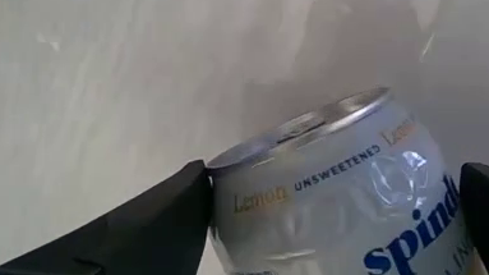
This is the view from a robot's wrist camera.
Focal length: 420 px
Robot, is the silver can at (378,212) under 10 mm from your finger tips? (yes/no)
no
